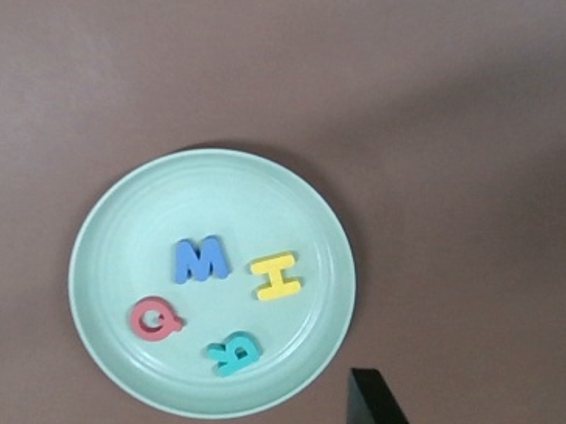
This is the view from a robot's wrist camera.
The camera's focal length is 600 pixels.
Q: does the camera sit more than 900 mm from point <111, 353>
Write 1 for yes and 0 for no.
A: 0
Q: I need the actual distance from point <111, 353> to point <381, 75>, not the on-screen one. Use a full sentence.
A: Taking depth into account, point <111, 353> and point <381, 75> are 278 mm apart.
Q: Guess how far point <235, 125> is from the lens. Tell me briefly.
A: The scene depth at point <235, 125> is 419 mm.
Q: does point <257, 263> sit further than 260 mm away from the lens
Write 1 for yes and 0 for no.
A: 1
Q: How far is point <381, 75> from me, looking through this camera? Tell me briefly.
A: Point <381, 75> is at a depth of 421 mm.
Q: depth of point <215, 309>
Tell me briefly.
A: The picture puts point <215, 309> at a depth of 447 mm.
